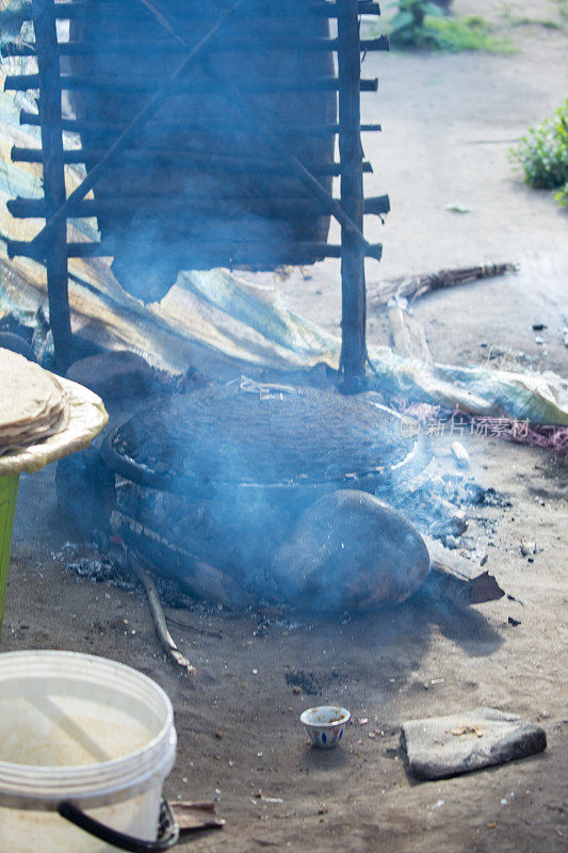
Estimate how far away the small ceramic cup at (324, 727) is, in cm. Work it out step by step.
Opposite edges: (299, 718), (350, 718)
Actual size ≈ 18.6 cm
Apparent size = 350 − 299 = 51 px
Focal length ≈ 830 px
Depth = focal length × actual size ÷ apparent size = 830 × 18.6 ÷ 51 = 302.7 cm
